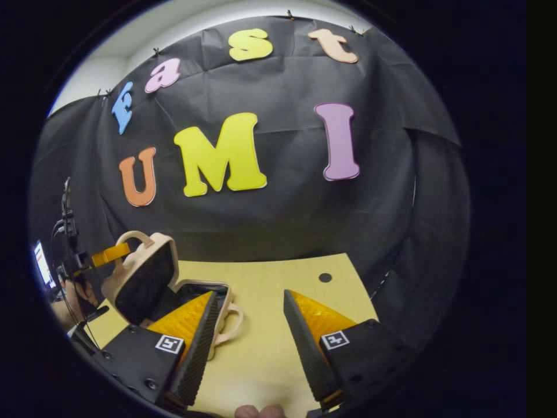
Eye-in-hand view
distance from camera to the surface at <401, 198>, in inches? 30.6 inches
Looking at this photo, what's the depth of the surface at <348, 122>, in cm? 62.6 centimeters
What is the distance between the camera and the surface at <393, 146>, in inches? 27.4 inches
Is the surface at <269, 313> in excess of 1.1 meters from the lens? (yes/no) no
